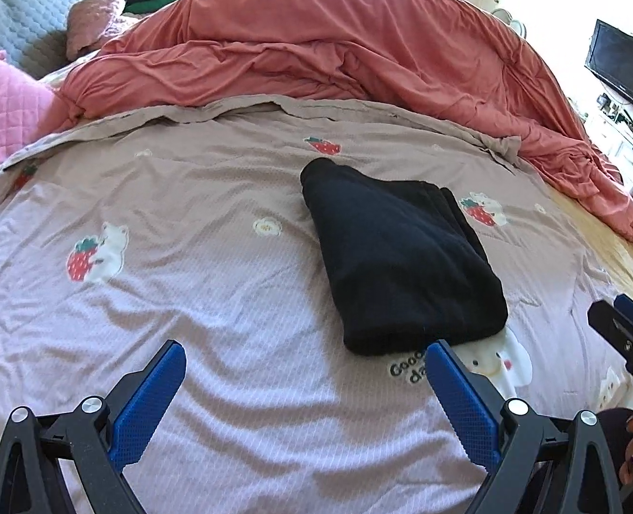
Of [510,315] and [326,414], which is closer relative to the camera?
[326,414]

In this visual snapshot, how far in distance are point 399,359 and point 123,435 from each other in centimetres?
23.7

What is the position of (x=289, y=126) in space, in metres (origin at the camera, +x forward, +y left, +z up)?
(0.522, 0.050, 0.248)

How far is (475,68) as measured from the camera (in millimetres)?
644

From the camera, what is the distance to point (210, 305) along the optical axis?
262 mm

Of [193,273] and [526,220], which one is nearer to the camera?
[193,273]

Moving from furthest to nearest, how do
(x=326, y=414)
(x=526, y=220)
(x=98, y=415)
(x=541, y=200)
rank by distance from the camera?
(x=541, y=200) → (x=526, y=220) → (x=326, y=414) → (x=98, y=415)

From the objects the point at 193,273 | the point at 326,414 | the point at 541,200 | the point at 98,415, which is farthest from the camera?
the point at 541,200

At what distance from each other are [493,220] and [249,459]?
18.56 inches

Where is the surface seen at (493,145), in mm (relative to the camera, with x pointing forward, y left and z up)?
(626, -461, 289)

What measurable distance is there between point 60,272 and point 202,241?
18.8 centimetres

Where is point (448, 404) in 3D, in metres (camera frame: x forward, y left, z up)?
(0.091, -0.049, -0.053)

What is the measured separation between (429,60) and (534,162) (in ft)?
1.343

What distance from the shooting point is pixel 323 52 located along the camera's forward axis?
555 mm

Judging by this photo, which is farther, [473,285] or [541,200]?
[541,200]

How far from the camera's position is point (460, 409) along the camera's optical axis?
8.2 centimetres

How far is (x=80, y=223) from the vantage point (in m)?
0.301

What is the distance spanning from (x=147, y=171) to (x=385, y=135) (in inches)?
17.37

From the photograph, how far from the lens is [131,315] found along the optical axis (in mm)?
236

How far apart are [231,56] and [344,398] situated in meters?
0.647

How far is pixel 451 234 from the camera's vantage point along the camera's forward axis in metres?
0.304

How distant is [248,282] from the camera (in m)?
0.287

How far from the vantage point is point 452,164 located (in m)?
0.540
